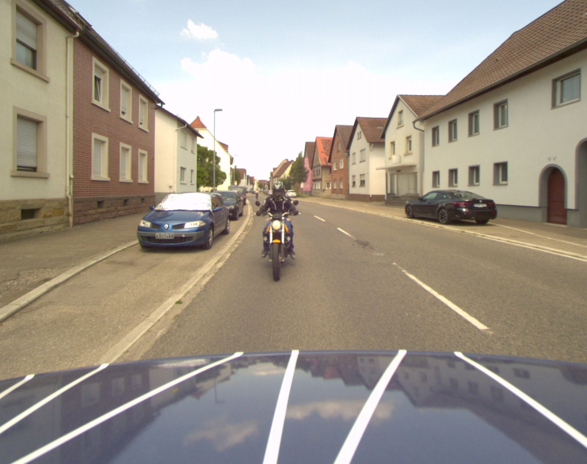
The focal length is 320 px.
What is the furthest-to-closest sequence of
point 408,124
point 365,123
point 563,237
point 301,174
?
point 301,174 > point 365,123 > point 408,124 > point 563,237

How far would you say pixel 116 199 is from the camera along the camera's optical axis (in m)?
14.3

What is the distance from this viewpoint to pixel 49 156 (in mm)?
9734

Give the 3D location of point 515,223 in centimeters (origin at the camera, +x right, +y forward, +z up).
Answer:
(912, 1303, 40)

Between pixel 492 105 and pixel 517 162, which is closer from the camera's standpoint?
pixel 517 162

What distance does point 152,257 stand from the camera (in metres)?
7.86

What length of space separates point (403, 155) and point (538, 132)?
12365mm

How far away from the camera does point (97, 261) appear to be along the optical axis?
7.12m

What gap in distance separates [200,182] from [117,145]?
59.5ft

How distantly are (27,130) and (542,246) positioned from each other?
574 inches

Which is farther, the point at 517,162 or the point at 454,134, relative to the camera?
the point at 454,134

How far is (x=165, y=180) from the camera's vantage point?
24366 mm

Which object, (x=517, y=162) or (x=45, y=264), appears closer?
(x=45, y=264)

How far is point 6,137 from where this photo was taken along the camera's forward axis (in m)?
7.99

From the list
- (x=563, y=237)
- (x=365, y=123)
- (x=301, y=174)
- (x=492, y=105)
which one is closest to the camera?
(x=563, y=237)

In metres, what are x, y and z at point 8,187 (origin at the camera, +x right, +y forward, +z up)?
(-7.45, 8.26, 1.19)

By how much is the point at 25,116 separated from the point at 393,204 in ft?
77.8

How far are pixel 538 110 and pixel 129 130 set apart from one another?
59.4 ft

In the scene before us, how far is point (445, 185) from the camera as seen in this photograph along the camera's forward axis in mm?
18599

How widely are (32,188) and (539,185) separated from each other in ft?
56.9

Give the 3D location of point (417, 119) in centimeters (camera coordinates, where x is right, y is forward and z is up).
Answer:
(885, 2172, 808)

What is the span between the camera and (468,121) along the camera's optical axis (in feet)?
52.5

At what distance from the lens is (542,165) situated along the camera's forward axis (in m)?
11.8
